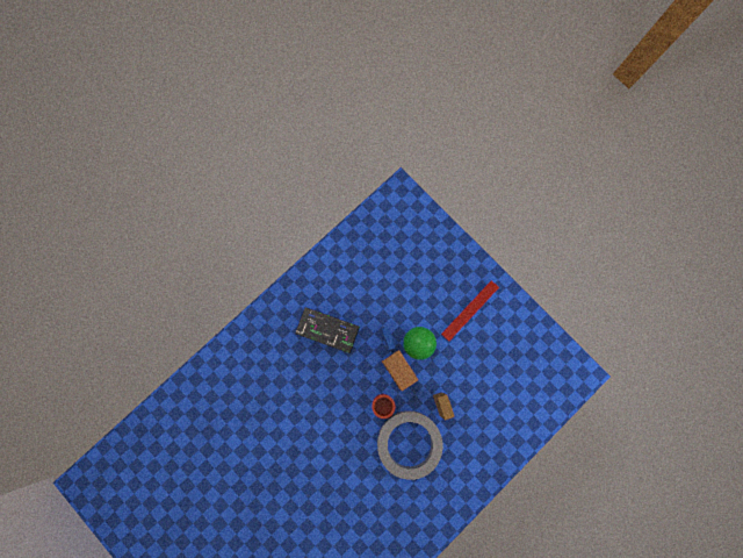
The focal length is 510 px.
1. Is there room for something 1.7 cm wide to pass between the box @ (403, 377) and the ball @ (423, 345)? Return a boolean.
False
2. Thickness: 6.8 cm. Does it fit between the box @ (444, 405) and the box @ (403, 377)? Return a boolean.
False
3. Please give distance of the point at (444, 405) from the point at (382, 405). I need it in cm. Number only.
11.5
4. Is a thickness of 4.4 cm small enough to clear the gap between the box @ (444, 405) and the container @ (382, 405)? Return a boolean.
True
